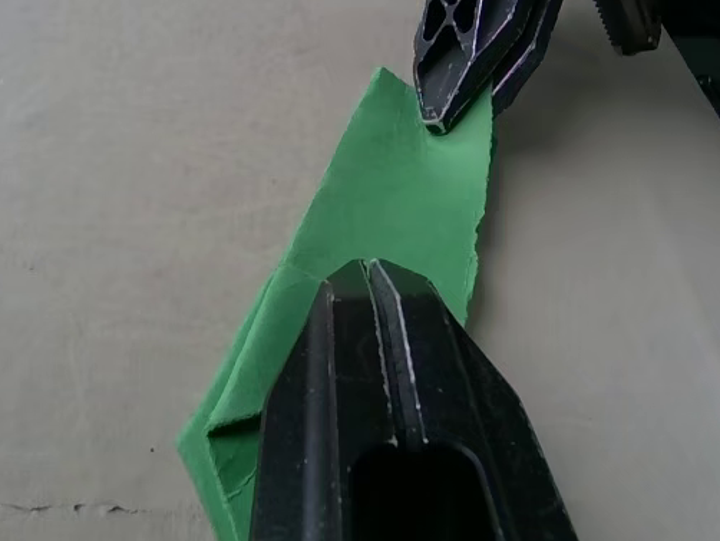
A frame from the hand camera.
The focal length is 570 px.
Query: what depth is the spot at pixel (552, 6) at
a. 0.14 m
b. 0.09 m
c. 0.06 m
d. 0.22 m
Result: a
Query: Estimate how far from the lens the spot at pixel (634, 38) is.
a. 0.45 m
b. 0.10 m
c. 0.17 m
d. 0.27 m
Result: c
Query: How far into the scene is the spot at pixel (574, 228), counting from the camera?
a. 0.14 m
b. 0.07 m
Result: a
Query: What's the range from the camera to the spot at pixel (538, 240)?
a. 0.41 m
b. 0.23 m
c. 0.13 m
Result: c
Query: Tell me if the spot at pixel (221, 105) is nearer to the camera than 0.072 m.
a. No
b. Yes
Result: a
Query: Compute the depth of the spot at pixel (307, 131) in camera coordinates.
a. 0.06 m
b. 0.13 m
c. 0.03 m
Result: b
